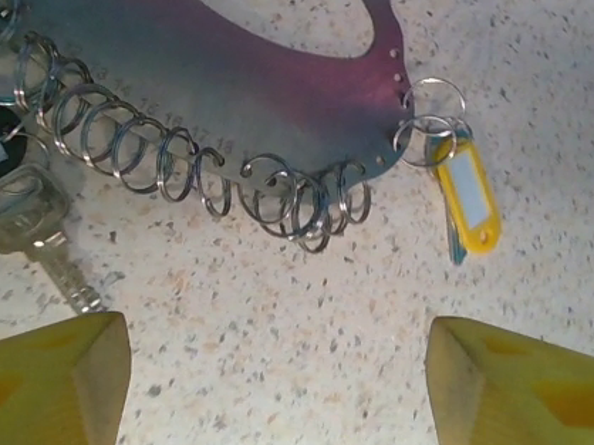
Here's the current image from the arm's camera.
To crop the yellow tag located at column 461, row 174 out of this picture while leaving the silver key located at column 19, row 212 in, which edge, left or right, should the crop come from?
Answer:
right
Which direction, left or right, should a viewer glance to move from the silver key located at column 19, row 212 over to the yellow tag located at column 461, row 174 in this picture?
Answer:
right
